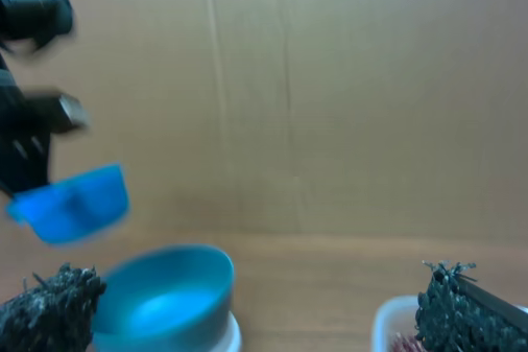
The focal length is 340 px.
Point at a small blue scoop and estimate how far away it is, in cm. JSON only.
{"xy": [73, 207], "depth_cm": 26.4}
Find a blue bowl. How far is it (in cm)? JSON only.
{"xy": [164, 305], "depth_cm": 42.8}
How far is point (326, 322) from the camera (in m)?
0.426
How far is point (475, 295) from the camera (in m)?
0.075
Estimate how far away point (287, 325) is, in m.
0.428
